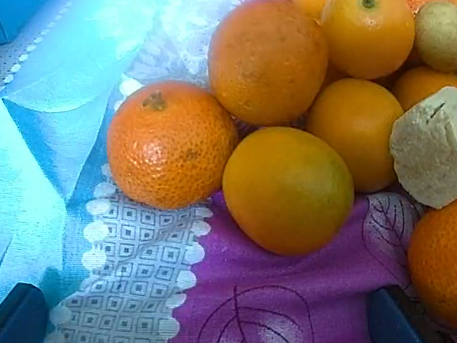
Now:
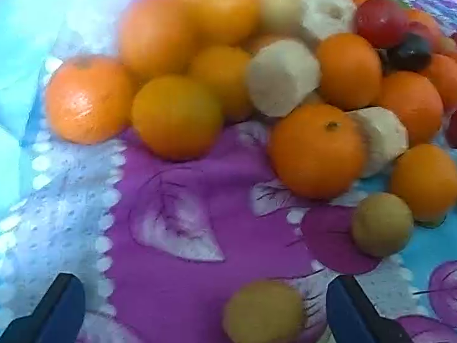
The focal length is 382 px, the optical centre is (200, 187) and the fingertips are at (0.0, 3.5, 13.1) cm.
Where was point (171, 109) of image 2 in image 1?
[279, 185]
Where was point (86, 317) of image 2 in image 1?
out of view
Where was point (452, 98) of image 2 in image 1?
out of view
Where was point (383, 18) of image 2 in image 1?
out of view
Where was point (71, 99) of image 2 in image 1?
[139, 153]
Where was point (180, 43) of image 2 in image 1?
[301, 73]
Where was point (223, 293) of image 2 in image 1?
out of view
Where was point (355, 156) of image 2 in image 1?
out of view
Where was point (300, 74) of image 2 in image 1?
out of view
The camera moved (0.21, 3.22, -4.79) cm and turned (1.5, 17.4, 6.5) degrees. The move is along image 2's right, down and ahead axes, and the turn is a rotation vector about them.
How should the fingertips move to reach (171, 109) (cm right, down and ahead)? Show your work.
Match in image 1: (279, 185)
Lens distortion: small
Without the rotation = (279, 185) rotated by (-1.5, -17.4, -6.5) degrees = (162, 193)
Shift in y = 193 - 109 = 84 px
Pixels from centre = 193 - 187 = 6 px
Depth = (focal length * move down - pixels from centre * move ahead) / shift = (382 * 3.22 - 6 * (-4.79)) / 84 = (1230.04 - (-28.74)) / 84 = 1258.78 / 84 = 15.0 cm
Right of the camera = (x - centre x) * depth / focal length = (171 - 200) * 15.0 / 382 = -1.1 cm
Down from the camera = (y - centre y) * depth / focal length = (109 - 187) * 15.0 / 382 = -3.1 cm
Offset = (right, down, depth) - fingertips = (-1.1, -3.1, 15.0) - (0.0, 3.5, 13.1) = (-1.1, -6.6, 1.9) cm
If I closed now, would that point be between the fingertips? no
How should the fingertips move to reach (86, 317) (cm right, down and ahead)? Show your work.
Match in image 1: out of view, so can't triangulate
Estimated depth ~ 11.2 cm
Right of the camera ~ -3.6 cm
Down from the camera ~ 4.1 cm
Offset = (right, down, depth) - fingertips = (-3.6, 4.1, 11.2) - (0.0, 3.5, 13.1) = (-3.6, 0.6, -1.9) cm
If I closed now, would that point be between the fingertips? maybe
